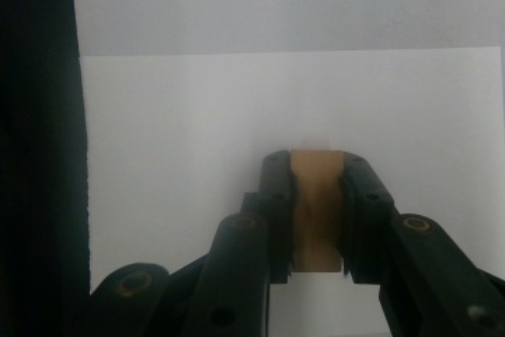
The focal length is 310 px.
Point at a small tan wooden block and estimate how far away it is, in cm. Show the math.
Position in the image: (316, 211)
Opposite edges: (317, 150), (317, 271)
Size in the image = 271 − 150 = 121 px
Physical size ≈ 3.6 cm
Distance from the camera = focal length × physical size / size in the image = 310 × 3.6 / 121 = 9.2 cm
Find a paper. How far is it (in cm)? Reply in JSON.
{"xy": [413, 127], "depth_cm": 11.0}
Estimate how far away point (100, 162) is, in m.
0.106
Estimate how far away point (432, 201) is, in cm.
11.1
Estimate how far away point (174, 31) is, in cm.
10.7
